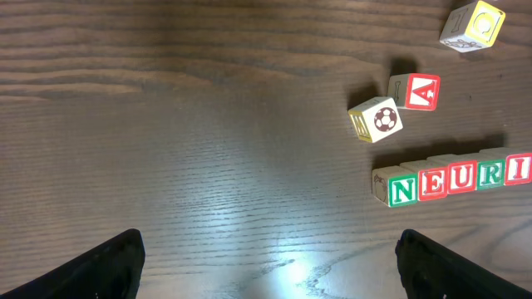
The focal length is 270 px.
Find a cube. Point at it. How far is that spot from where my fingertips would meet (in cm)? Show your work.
Where the fingertips would meet: at (265, 245), depth ≈ 9.5 cm
Cube: at (474, 24), depth ≈ 22.7 cm
Forward = object depth − fingertip depth = 22.7 − 9.5 = 13.2 cm
Right of the fingertips ≈ 17.6 cm
Down from the fingertips ≈ -14.1 cm
Distance = √(forward² + right² + down²) = √(13.2² + 17.6² + (-14.1)²) = 26.1 cm
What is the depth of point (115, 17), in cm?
22.0
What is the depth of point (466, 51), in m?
0.26
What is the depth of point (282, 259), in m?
0.28
